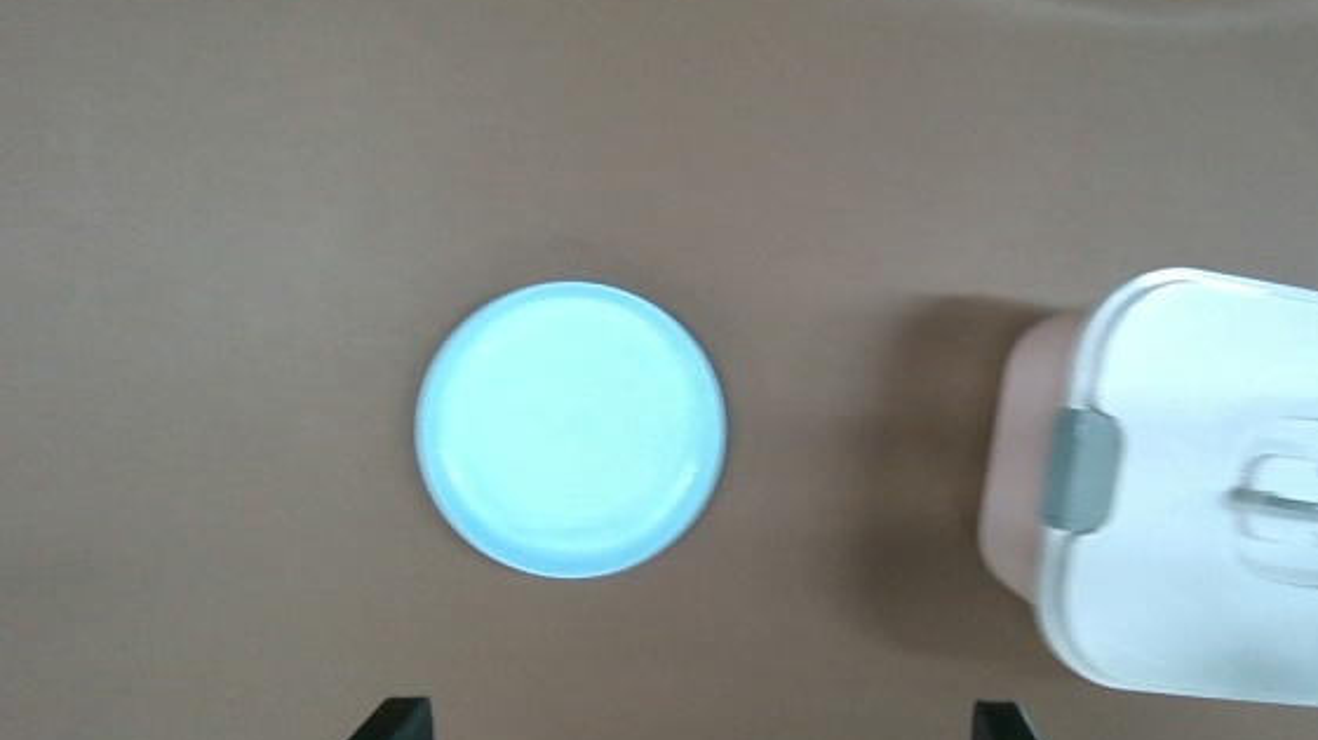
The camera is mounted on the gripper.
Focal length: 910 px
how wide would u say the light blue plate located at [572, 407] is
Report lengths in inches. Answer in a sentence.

The width of the light blue plate located at [572, 407] is 7.5 in.

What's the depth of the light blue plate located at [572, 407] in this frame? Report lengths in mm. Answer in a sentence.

In this image, the depth of the light blue plate located at [572, 407] is roughly 578 mm.

